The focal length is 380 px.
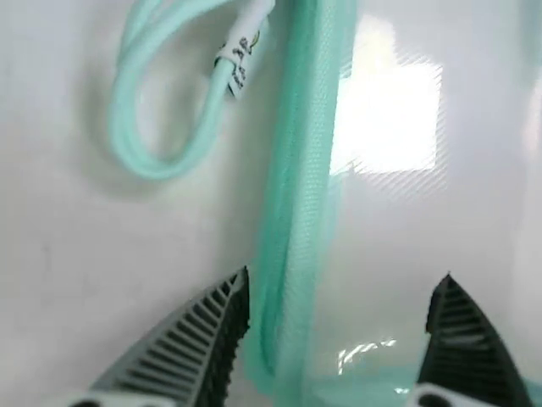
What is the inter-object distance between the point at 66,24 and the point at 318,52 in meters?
0.09

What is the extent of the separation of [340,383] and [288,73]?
12.6 cm

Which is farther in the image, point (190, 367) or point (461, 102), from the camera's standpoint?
point (461, 102)

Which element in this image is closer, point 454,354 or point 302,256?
point 454,354

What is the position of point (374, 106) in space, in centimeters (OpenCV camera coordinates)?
(4.3, -4.1, 16.2)

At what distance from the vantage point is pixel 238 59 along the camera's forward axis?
142 mm

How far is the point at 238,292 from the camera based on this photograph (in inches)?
4.49

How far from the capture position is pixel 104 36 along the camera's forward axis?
136mm

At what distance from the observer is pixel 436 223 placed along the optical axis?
16.5 centimetres

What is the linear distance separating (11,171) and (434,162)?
163 mm

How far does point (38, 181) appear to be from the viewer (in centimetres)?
13.2

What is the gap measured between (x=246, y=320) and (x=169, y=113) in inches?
3.14

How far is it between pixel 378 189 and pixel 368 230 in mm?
18

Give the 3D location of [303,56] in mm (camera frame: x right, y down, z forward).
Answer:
(11, -55, 142)

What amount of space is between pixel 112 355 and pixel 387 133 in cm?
13.8

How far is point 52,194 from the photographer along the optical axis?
13.3cm

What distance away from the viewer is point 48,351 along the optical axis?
0.13 meters

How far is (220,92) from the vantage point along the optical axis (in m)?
0.14

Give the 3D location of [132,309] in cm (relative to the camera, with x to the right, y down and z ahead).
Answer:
(-5.1, 3.8, 13.9)

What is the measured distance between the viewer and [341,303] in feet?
0.52

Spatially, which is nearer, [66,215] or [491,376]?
[491,376]
